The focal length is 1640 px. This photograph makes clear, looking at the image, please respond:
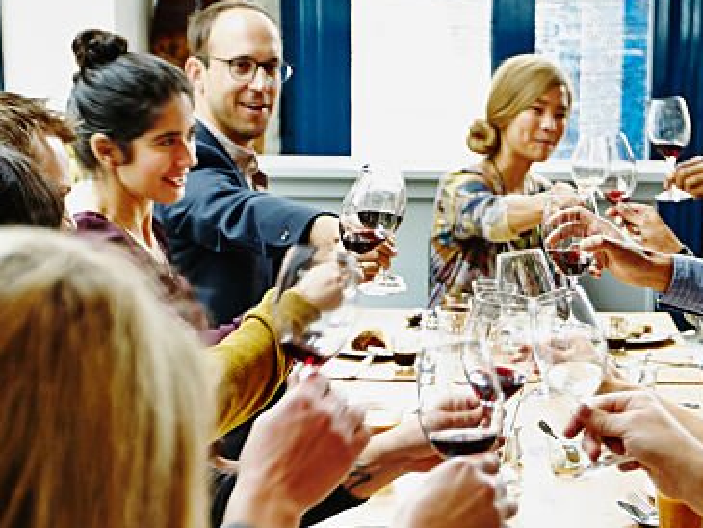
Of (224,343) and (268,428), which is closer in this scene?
(268,428)

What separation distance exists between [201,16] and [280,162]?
1.70 meters

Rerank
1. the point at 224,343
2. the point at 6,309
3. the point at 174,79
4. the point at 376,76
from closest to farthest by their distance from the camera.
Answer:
the point at 6,309 → the point at 224,343 → the point at 174,79 → the point at 376,76

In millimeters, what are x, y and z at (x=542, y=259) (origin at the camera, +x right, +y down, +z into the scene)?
(317, -9, 2730)

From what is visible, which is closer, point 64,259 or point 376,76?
point 64,259

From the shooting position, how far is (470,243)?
4.61 m

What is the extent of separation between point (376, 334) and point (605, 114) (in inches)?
133

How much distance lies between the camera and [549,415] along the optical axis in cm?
223

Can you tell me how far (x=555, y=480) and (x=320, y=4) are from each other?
4108mm

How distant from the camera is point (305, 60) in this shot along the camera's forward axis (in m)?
6.73

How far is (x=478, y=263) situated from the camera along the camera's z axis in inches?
176

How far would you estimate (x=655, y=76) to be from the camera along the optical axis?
7241 millimetres

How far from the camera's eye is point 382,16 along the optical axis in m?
6.88

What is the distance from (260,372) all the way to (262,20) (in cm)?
239

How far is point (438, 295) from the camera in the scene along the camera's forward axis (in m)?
4.06

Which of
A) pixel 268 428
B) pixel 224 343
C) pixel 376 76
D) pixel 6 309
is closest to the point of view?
pixel 6 309

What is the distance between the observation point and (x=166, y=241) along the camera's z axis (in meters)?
4.10

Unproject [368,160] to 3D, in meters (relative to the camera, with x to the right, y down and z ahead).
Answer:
(0.07, -0.40, 6.57)

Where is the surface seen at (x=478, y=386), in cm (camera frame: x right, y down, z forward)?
(15, 14, 189)

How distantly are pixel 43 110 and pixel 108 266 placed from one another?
2092 mm

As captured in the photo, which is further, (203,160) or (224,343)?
(203,160)

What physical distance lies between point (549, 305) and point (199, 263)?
194 centimetres

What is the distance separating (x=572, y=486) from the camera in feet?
9.28
